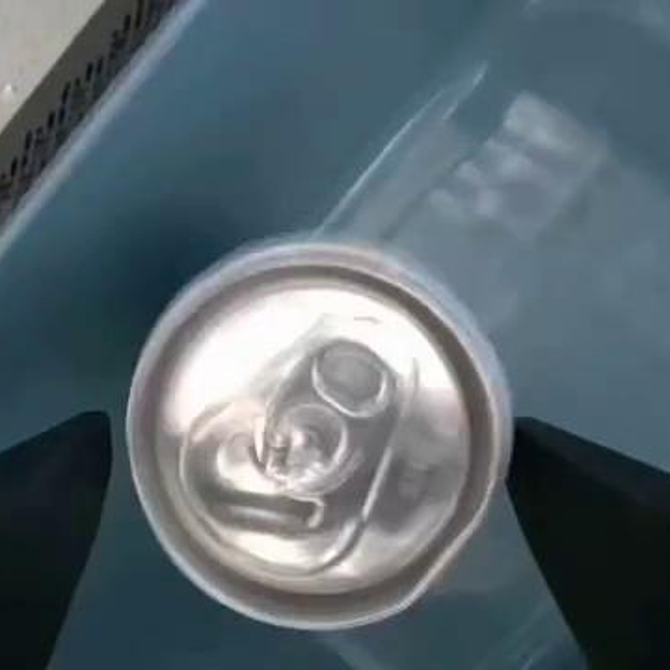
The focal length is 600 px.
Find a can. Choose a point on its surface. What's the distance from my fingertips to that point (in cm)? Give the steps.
Where the fingertips would meet: at (311, 446), depth: about 11.0 cm
Can: at (317, 417), depth: about 9.9 cm
Ahead = object depth - fingertip depth = 9.9 - 11.0 = -1.1 cm
Right of the fingertips: about 0.0 cm
Down from the fingertips: about -0.6 cm
Distance = sqrt(ahead^2 + right^2 + down^2) = sqrt((-1.1)^2 + 0.0^2 + (-0.6)^2) = 1.3 cm
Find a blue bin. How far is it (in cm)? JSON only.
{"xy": [581, 147], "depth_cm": 20.0}
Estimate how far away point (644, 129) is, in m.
0.197
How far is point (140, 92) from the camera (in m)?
0.108
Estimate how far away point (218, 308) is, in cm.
10.2
